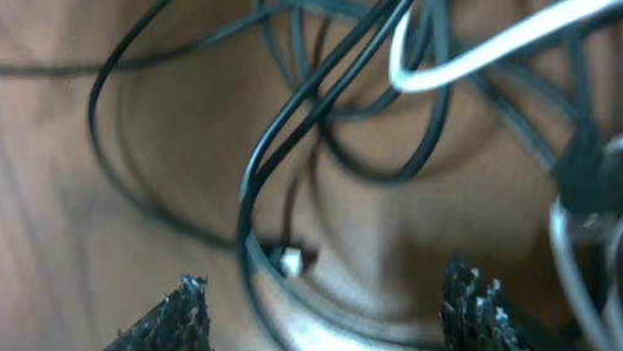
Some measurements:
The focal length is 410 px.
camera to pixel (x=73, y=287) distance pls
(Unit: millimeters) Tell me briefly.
In camera coordinates, pixel (x=73, y=287) has a depth of 214 mm.
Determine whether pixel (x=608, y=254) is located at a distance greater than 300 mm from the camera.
No.
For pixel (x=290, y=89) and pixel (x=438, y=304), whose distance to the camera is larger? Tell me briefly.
Comparing how far pixel (x=290, y=89) and pixel (x=438, y=304) are from the camera, the farther is pixel (x=290, y=89).
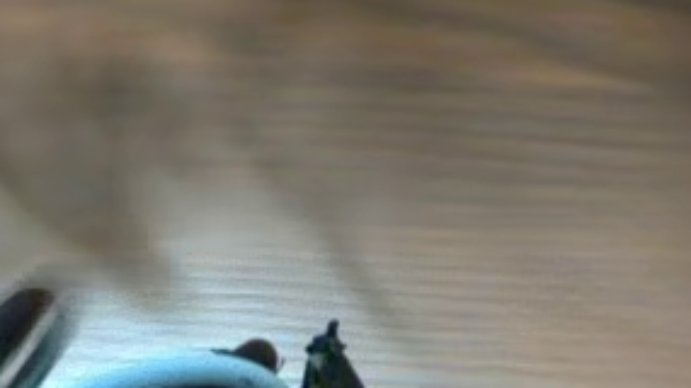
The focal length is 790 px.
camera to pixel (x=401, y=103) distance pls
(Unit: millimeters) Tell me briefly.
In camera coordinates, pixel (x=401, y=103) has a depth of 215 mm.
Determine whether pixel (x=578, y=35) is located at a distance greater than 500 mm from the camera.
No.
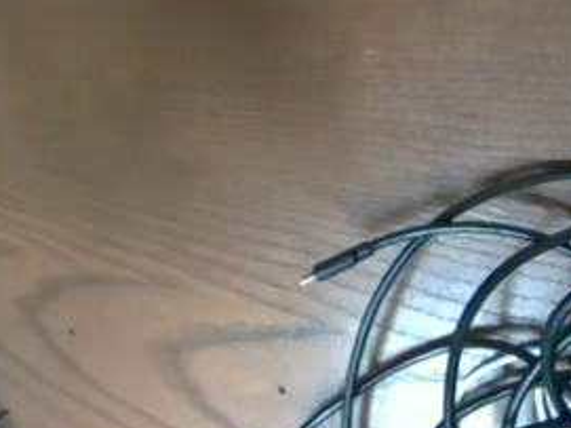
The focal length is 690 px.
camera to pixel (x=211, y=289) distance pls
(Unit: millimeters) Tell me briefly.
In camera coordinates, pixel (x=211, y=289) has a depth of 355 mm.
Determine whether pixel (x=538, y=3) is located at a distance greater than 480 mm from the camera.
No.
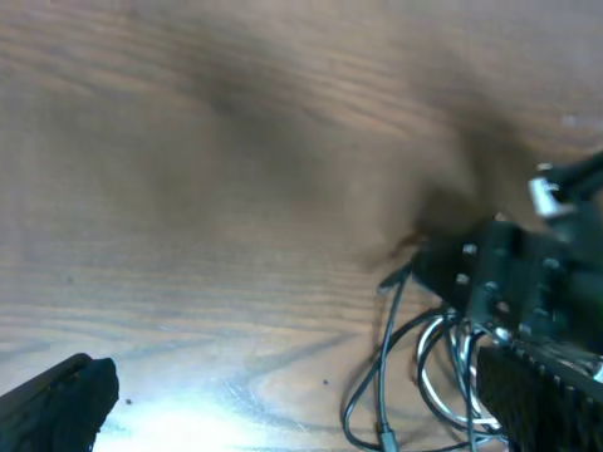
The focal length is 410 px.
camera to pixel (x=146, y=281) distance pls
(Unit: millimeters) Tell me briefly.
In camera coordinates, pixel (x=146, y=281) has a depth of 293 mm.
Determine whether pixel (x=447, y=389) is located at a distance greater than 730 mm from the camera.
No.
